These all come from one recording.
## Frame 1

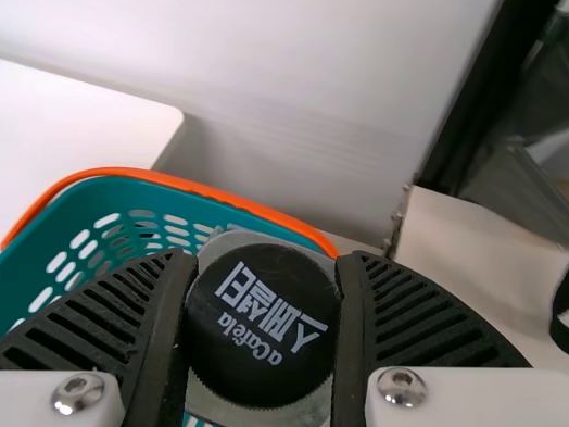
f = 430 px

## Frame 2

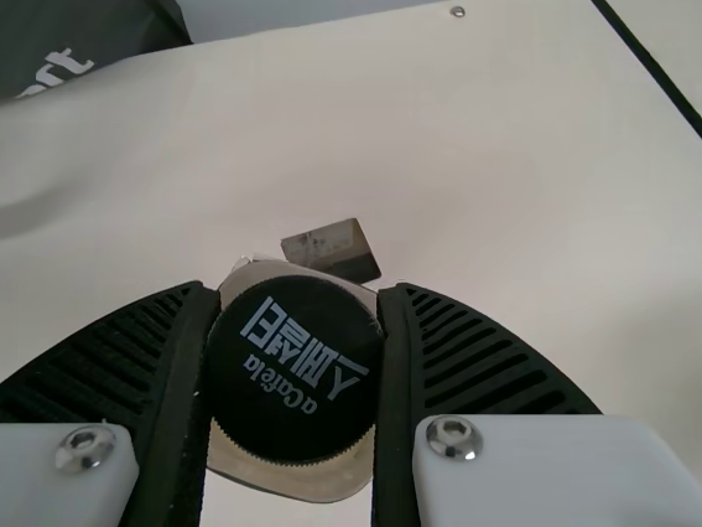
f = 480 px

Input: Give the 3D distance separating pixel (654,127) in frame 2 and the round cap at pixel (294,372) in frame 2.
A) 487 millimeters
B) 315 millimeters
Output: A
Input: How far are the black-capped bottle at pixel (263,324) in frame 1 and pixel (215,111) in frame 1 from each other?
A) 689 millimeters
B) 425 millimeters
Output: A
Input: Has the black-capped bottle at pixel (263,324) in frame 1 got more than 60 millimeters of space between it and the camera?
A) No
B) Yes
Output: B
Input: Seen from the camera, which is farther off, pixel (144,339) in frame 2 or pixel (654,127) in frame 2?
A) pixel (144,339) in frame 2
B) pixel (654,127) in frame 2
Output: B
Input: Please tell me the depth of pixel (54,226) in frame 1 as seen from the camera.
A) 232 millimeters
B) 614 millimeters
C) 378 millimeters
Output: C
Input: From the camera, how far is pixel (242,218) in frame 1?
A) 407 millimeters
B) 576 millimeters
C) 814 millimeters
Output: A
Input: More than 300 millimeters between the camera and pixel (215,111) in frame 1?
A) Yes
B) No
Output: A
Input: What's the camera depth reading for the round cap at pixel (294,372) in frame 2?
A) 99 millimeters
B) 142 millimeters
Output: A
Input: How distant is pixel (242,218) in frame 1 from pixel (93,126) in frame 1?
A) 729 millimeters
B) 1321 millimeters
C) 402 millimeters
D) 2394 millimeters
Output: C
